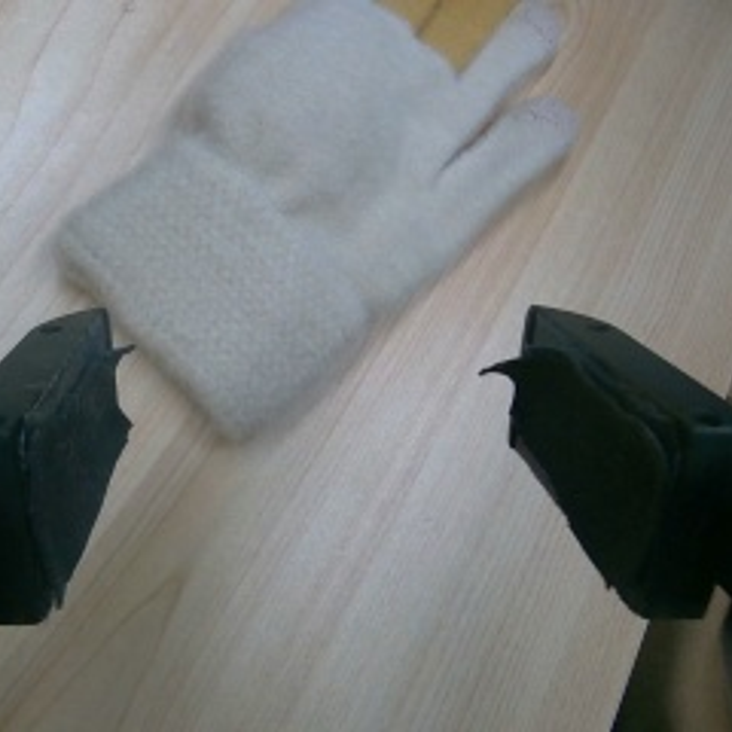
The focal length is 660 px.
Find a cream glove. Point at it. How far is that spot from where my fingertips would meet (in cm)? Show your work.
Where the fingertips would meet: pixel (304, 337), depth ≈ 10.8 cm
Cream glove: pixel (321, 187), depth ≈ 18.4 cm
Ahead = object depth - fingertip depth = 18.4 - 10.8 = 7.6 cm
Right of the fingertips ≈ 0.8 cm
Down from the fingertips ≈ -4.5 cm
Distance = √(ahead² + right² + down²) = √(7.6² + 0.8² + (-4.5)²) = 8.9 cm
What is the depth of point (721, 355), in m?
0.225
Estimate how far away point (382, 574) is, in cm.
18.0
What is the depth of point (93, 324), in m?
0.100
